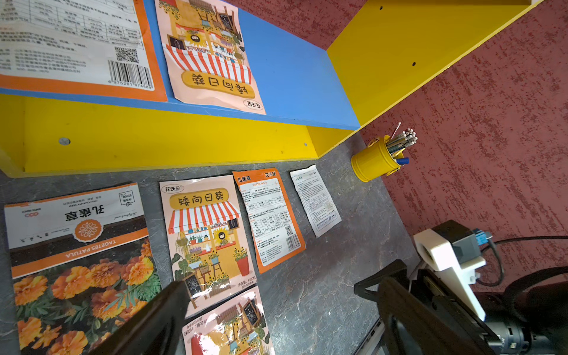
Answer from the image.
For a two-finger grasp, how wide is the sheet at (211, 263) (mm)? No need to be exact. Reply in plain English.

The sheet at (211, 263): about 111 mm.

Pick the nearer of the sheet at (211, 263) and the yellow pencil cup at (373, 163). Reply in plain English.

That's the sheet.

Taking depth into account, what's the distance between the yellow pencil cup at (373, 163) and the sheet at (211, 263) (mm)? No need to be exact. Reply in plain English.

486 mm

